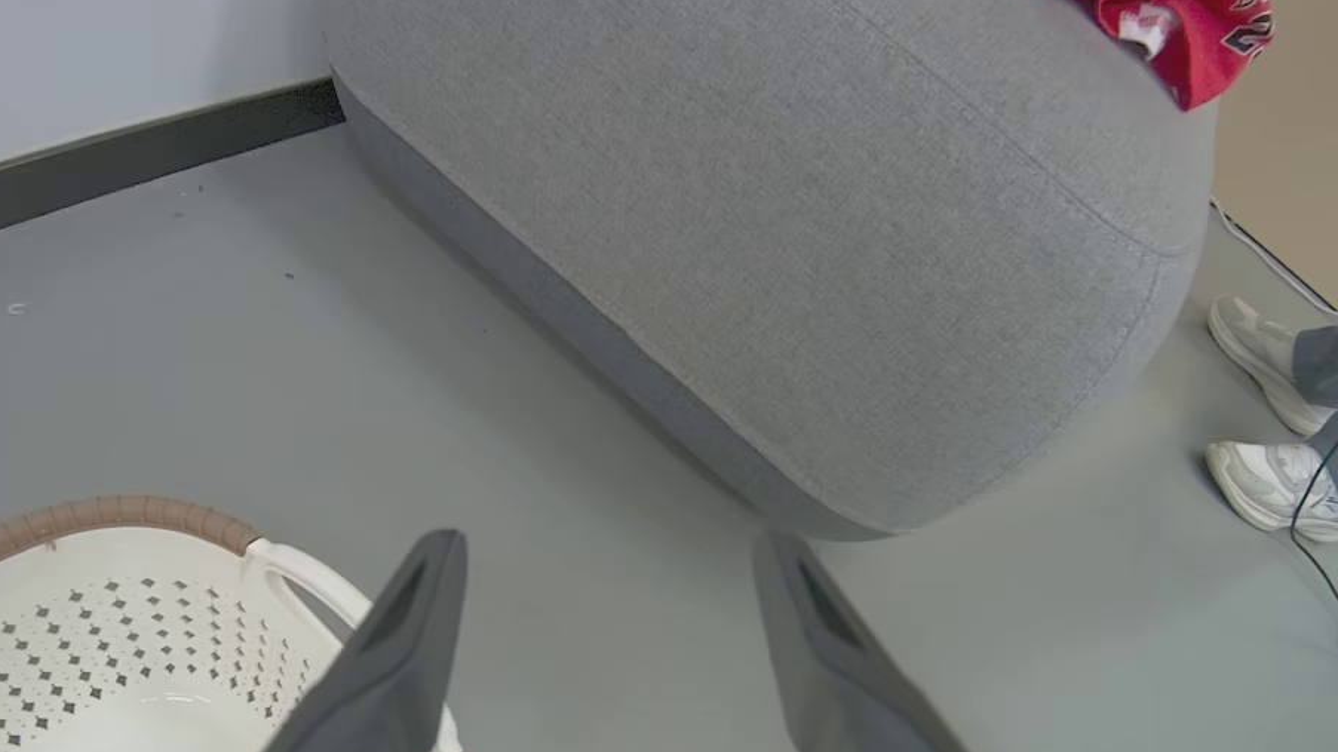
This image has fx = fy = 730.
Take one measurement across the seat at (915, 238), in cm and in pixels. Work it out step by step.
Real size ≈ 48.7 cm
Endpoints: (444, 238), (1203, 238)
Size in the image = 1203 − 444 = 759 px
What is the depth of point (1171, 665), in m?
0.700
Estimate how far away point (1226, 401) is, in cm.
105.9
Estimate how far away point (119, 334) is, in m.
0.451
